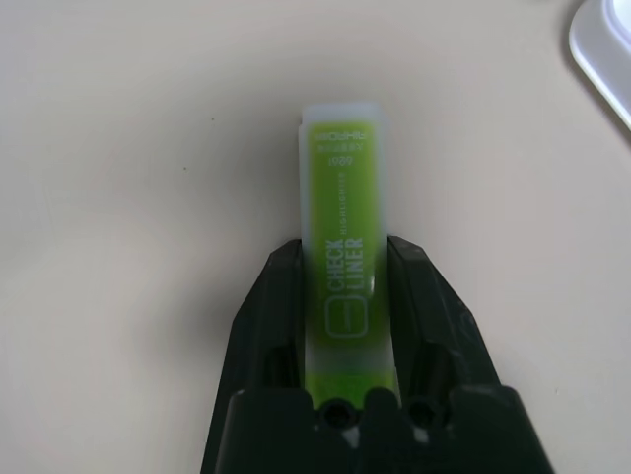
How much deeper does pixel (538, 203) sit in the image than the lime-green stick near (345, 197)? I need it in m. 0.020 m
Need depth of pixel (562, 57) from the camera. I need it in m. 0.128 m
At what distance from the camera does pixel (259, 61) appear? I need it in m. 0.127 m
